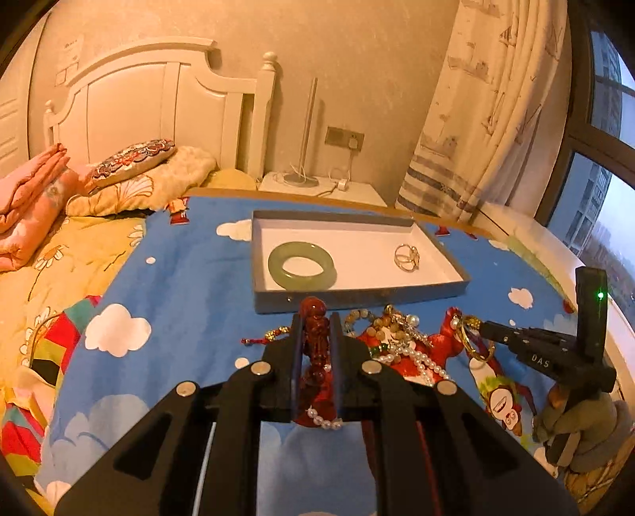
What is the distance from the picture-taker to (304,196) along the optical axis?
1.642 feet

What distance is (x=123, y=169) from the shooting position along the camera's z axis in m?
0.602

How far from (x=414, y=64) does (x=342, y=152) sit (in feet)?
1.960

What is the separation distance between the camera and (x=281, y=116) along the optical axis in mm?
946

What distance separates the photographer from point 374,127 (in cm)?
100.1

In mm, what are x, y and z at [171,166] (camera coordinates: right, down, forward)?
(-535, -349, 741)

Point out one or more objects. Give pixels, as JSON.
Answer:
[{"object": "green jade bangle", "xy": [302, 265]}, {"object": "dark red beaded bracelet", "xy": [316, 349]}]

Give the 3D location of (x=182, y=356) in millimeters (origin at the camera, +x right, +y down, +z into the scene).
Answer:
(-118, 84, 181)

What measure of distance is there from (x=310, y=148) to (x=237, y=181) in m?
0.376

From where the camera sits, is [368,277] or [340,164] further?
[340,164]

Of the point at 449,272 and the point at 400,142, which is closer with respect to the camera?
the point at 449,272

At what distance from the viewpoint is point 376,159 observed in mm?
1097

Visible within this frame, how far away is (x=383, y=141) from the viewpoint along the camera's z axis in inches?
41.22

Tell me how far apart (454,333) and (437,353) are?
0.156ft

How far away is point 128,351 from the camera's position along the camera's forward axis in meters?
0.164

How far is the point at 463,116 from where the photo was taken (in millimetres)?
667

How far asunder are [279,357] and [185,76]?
1.200 m
